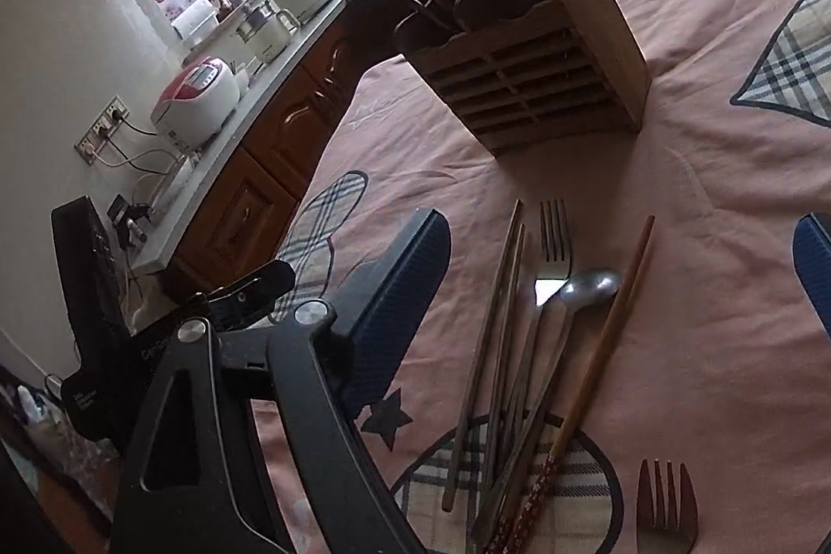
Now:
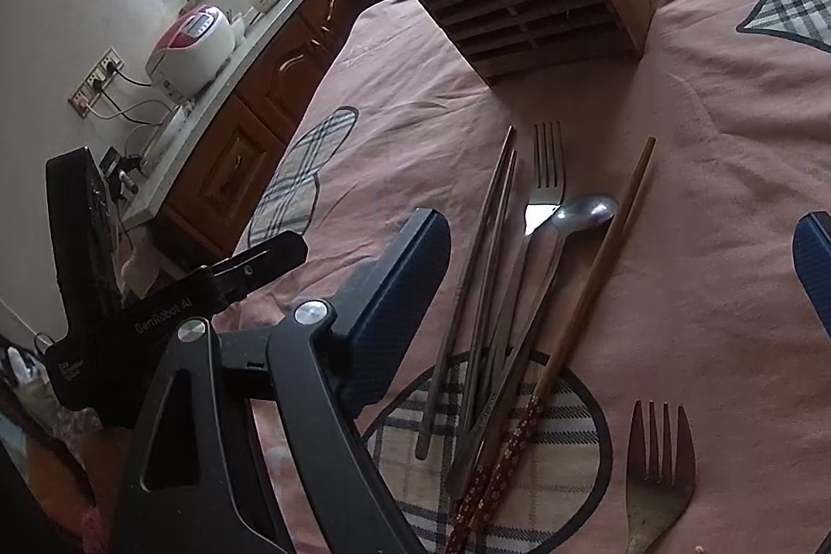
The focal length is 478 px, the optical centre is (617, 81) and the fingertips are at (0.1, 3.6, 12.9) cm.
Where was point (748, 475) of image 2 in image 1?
[745, 521]
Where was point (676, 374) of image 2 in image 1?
[678, 435]
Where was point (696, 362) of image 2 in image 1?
[696, 424]
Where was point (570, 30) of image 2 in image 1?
[570, 107]
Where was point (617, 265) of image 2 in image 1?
[621, 336]
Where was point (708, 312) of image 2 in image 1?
[706, 379]
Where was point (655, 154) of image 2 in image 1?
[655, 230]
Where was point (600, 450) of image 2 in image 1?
[612, 502]
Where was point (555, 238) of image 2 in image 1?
[564, 312]
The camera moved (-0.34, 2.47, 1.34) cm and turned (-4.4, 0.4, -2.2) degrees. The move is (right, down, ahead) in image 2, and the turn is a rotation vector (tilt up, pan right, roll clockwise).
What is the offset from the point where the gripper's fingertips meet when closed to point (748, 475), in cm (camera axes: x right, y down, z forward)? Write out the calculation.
Same point in image 1: (745, 521)
Lens distortion: too large to triangulate
Depth by eye ~ 11.5 cm
Right of the camera ~ 4.4 cm
Down from the camera ~ 13.3 cm
From the fingertips = (right, down, depth) - fingertips = (4.4, 13.3, 11.5) - (0.1, 3.6, 12.9) = (4.3, 9.7, -1.4) cm
Between the fingers? no
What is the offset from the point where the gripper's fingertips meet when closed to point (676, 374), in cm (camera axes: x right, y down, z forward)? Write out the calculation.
Same point in image 1: (678, 435)
Lens distortion: too large to triangulate
Depth by eye ~ 15.4 cm
Right of the camera ~ 2.2 cm
Down from the camera ~ 11.0 cm
From the fingertips = (right, down, depth) - fingertips = (2.2, 11.0, 15.4) - (0.1, 3.6, 12.9) = (2.1, 7.4, 2.5) cm
Between the fingers? no
